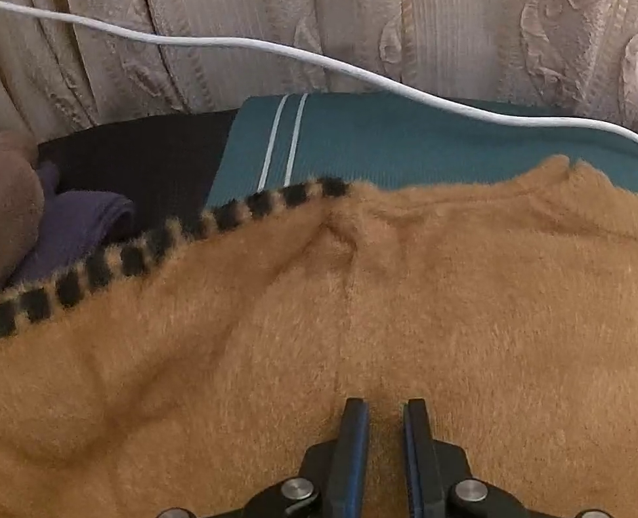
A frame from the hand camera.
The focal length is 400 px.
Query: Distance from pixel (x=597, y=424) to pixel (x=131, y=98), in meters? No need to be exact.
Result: Pixel (x=131, y=98) and pixel (x=597, y=424) sit about 0.39 meters from each other.
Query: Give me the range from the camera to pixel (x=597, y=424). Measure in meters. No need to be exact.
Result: Pixel (x=597, y=424) appears at a camera distance of 0.10 meters.
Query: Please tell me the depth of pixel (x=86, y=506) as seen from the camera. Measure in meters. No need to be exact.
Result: The estimated depth of pixel (x=86, y=506) from the camera is 0.10 meters.
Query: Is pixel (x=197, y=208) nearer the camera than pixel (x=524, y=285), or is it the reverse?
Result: The nearer to the camera, of pixel (x=197, y=208) and pixel (x=524, y=285), is pixel (x=524, y=285).
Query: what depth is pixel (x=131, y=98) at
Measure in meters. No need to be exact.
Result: The photo places pixel (x=131, y=98) at a depth of 0.31 meters.
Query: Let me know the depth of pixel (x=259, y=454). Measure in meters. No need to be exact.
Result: The range from the camera to pixel (x=259, y=454) is 0.11 meters.
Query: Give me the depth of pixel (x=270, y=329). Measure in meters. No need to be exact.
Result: The distance between the lens and pixel (x=270, y=329) is 0.15 meters.
